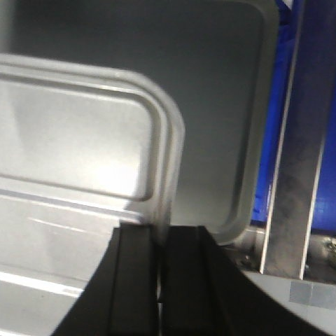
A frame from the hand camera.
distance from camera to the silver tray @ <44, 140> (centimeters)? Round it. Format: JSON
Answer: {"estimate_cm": 13}
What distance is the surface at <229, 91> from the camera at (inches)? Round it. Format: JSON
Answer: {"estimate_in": 13}
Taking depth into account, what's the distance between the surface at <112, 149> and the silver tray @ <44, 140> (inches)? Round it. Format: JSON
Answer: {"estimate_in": 1}
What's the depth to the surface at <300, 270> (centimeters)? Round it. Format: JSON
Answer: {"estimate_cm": 32}
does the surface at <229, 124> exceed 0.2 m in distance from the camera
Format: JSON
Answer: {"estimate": true}
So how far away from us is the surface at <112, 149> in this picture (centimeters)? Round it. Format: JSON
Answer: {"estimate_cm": 13}
